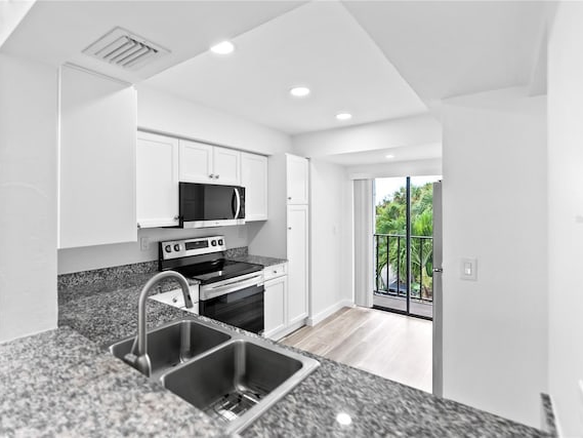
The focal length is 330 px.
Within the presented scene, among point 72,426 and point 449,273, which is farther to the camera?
point 449,273

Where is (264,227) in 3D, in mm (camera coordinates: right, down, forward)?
(-309, 95, 3803)

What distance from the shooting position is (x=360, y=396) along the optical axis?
0.89 meters

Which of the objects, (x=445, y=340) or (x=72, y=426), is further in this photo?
(x=445, y=340)

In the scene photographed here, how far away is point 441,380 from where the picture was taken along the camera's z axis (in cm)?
217

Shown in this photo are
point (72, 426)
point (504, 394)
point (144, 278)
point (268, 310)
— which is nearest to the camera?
point (72, 426)

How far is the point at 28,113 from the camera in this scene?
132 centimetres

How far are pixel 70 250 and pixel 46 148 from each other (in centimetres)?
122

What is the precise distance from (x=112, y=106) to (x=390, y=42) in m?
1.38

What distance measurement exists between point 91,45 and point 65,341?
3.62 feet

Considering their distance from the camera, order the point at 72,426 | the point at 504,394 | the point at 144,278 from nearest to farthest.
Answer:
1. the point at 72,426
2. the point at 504,394
3. the point at 144,278

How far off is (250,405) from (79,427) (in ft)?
2.03

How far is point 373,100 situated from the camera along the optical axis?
9.29 feet

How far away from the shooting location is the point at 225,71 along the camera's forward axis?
2.26 meters

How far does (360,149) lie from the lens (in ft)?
11.9

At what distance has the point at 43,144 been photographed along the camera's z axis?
53.9 inches

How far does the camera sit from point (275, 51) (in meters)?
1.98

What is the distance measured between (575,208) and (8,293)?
1839 mm

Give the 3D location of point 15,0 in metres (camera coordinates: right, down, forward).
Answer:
(-0.94, -0.75, 1.11)

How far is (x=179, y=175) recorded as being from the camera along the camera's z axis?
2.82m

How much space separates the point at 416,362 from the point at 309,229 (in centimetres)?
179

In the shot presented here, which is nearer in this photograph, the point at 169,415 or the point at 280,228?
the point at 169,415

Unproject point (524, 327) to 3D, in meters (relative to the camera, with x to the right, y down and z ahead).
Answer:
(1.21, 0.57, 1.75)
